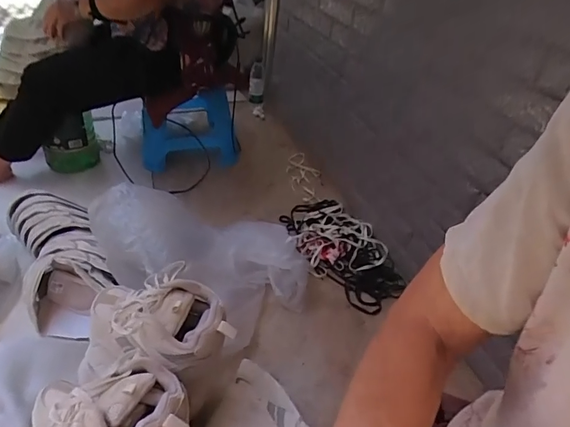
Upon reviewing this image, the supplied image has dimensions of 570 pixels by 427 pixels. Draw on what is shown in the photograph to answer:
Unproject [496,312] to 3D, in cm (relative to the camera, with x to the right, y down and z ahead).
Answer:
(14.0, 6.6, 27.8)

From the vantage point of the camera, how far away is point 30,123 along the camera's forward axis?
132.3 centimetres

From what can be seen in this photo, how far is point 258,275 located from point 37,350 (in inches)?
18.81

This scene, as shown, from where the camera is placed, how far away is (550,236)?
0.248 m

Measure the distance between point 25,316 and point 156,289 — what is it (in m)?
0.452

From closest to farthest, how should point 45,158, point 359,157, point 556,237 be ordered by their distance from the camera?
1. point 556,237
2. point 359,157
3. point 45,158

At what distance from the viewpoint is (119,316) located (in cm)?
57.3

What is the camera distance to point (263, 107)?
1.943 meters

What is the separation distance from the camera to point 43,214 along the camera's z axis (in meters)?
0.959

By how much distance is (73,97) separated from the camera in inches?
50.47

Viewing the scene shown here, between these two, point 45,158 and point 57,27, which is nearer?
point 57,27

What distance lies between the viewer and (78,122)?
1.299m

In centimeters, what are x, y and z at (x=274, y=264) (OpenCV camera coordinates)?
(-2.5, 11.7, 95.6)

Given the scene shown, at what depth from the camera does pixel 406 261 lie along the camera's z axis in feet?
3.567

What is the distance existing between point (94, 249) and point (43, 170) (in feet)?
1.962

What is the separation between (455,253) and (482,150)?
0.574 metres

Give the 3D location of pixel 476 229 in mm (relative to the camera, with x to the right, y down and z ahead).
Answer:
(134, 11, 292)

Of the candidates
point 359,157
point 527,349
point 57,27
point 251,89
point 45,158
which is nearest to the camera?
point 527,349

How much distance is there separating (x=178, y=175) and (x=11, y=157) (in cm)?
55.6

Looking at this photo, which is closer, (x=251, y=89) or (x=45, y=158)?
(x=45, y=158)

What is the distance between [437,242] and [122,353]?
78.9 centimetres

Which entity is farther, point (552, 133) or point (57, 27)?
point (57, 27)

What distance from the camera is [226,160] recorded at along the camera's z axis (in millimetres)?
1627
